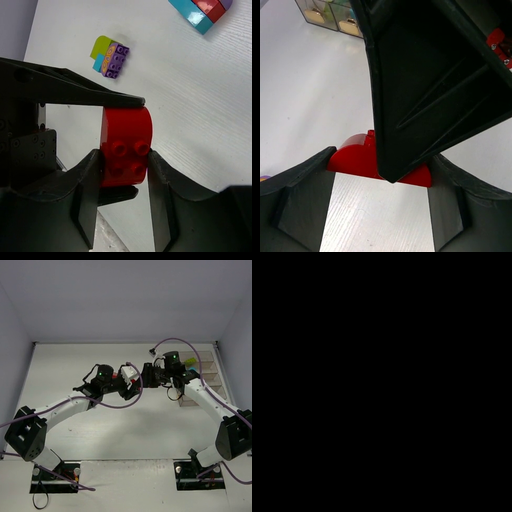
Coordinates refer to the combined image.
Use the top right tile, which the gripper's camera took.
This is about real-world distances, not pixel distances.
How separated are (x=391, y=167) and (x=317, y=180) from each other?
40 millimetres

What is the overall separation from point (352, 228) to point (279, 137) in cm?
19.2

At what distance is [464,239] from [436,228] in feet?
0.14

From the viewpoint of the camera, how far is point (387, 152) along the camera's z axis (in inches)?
4.02

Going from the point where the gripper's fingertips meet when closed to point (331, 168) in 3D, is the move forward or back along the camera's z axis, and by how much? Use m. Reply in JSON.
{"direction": "back", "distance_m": 0.029}

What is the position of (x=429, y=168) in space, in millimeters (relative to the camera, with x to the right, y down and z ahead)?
(27, 26, 124)

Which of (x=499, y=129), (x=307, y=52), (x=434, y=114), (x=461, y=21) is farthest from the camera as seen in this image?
(x=307, y=52)

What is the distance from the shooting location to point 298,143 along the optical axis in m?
0.34

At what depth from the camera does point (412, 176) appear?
11.8cm

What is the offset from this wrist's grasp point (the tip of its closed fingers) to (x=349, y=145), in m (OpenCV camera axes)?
(-0.015, -0.008, -0.033)

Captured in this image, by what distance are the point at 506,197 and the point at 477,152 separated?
27.5cm

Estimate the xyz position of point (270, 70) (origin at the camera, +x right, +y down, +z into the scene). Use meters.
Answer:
(-0.224, -0.107, 0.395)

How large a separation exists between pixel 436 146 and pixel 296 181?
64 millimetres

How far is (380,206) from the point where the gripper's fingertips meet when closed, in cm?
17.6

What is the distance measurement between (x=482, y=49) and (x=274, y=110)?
37.5 cm

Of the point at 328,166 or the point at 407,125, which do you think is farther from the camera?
the point at 328,166

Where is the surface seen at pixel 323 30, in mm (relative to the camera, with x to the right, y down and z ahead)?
(-129, -196, 423)

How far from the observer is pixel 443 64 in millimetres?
79

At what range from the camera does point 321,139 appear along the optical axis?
33.8cm

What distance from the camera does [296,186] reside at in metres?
0.08

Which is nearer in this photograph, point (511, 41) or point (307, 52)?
point (511, 41)

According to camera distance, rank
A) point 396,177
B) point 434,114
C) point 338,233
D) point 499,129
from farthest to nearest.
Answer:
point 499,129, point 338,233, point 396,177, point 434,114

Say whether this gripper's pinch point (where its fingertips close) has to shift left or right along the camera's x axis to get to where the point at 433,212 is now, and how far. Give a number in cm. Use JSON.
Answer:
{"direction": "right", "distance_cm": 3.2}

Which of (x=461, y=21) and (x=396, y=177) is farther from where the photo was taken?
(x=396, y=177)

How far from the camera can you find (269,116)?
14.17 inches

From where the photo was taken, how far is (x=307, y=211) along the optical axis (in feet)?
0.31

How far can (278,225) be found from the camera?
7.0 centimetres
